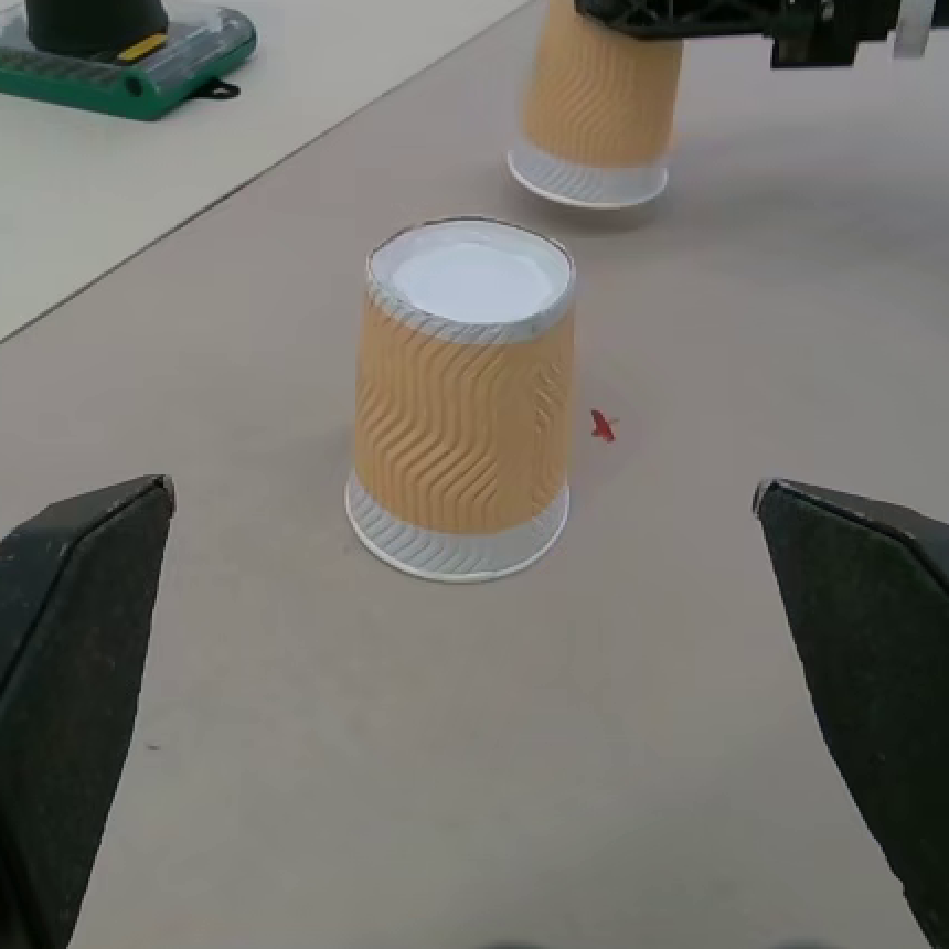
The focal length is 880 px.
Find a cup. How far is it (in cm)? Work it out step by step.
Pixel: (457, 488)
Edges: (454, 581), (467, 219)
Apparent span = sqrt((467 - 454)^2 + (581 - 219)^2) = 362 px
Actual span ≈ 9.9 cm
Distance from the camera = focal length * actual span / apparent span = 880 * 9.9 / 362 = 24.1 cm
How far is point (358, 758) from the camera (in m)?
0.211
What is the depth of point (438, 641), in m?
0.235
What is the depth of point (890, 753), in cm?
7.7
